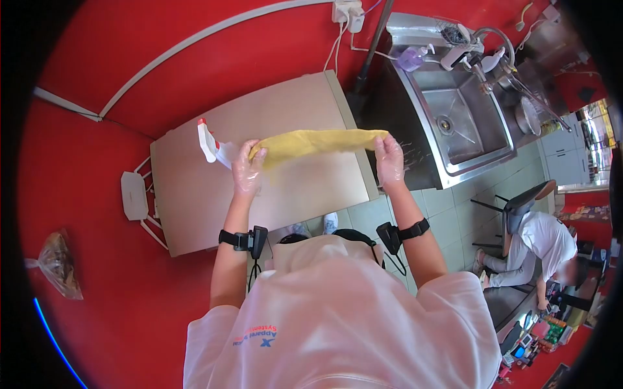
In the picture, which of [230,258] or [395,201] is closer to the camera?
[230,258]

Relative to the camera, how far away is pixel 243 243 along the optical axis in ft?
1.182

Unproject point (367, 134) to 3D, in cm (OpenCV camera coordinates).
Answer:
(8.7, -10.9, 35.6)

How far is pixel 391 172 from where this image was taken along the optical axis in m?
0.365

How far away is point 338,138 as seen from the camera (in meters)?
0.372

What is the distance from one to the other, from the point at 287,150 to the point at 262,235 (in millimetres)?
187

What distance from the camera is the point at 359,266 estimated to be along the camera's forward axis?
0.321 meters

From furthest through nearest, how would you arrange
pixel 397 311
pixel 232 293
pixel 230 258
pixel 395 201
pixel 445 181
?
1. pixel 445 181
2. pixel 395 201
3. pixel 230 258
4. pixel 232 293
5. pixel 397 311

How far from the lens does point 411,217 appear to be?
0.366 meters

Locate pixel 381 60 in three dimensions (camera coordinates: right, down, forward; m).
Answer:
(0.261, -0.571, 0.694)

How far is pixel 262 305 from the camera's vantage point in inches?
8.79

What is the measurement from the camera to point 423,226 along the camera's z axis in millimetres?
358

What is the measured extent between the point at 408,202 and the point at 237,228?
337mm

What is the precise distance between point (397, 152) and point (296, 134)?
0.196 m

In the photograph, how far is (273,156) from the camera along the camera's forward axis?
428mm

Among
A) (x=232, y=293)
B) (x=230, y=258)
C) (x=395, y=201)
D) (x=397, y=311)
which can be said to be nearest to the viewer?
(x=397, y=311)

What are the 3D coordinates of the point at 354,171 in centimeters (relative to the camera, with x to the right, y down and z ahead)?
(10.3, -6.5, 61.2)

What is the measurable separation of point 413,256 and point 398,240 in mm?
47

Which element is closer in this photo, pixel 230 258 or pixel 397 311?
pixel 397 311

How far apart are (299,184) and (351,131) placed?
345 mm

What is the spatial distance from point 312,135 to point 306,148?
6.4 centimetres

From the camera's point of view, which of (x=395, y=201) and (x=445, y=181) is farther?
(x=445, y=181)

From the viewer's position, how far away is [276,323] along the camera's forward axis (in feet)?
0.645
